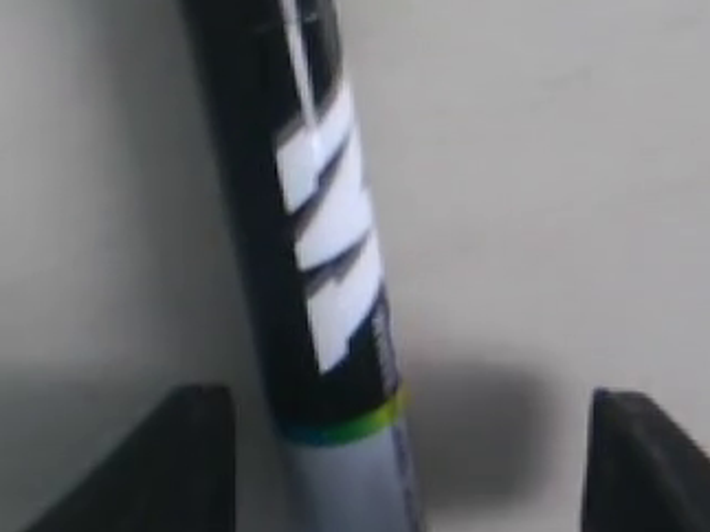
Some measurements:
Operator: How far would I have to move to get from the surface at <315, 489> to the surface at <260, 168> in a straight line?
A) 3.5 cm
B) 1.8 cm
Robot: A
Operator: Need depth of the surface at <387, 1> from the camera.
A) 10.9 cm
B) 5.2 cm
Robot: A
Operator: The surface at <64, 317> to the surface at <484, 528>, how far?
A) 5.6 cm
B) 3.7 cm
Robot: A
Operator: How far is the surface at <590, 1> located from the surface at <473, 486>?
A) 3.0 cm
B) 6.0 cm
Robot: B
